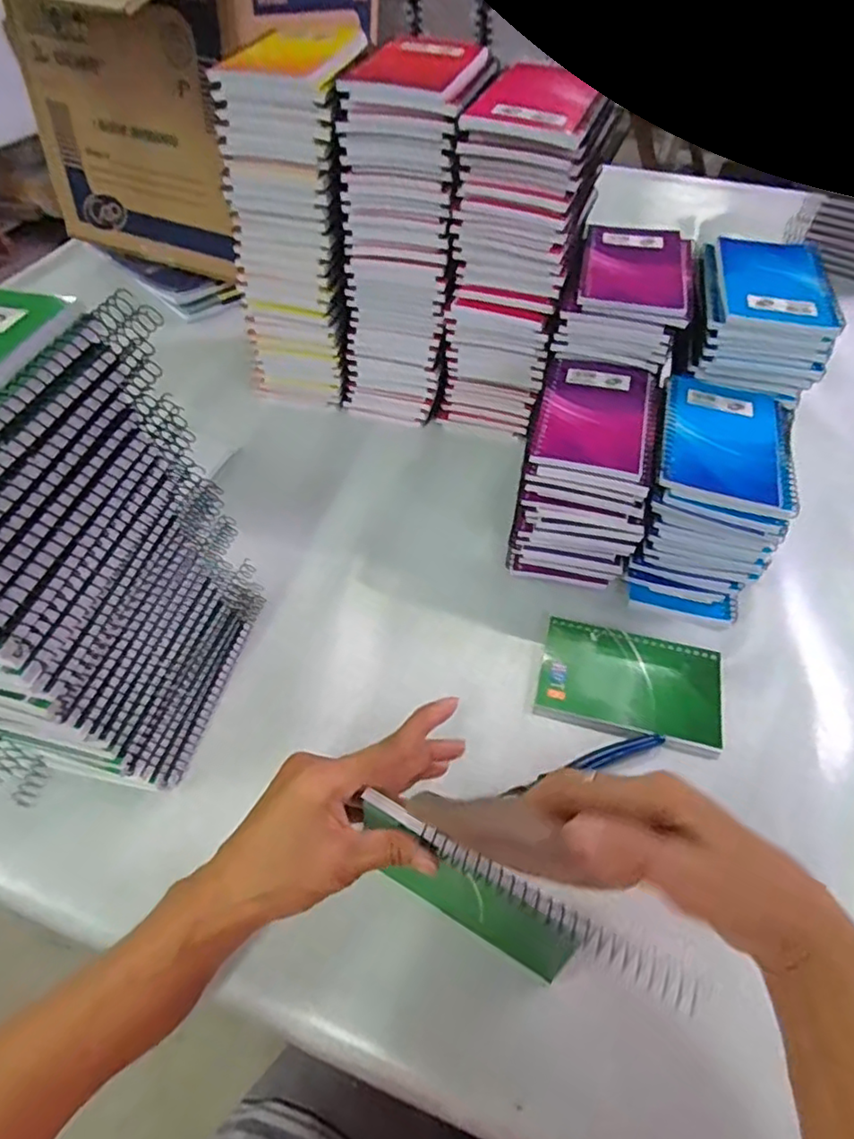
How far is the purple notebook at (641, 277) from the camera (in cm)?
52.0
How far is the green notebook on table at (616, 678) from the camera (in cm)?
46.6
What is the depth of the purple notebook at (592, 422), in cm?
49.1
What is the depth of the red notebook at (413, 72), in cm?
48.1
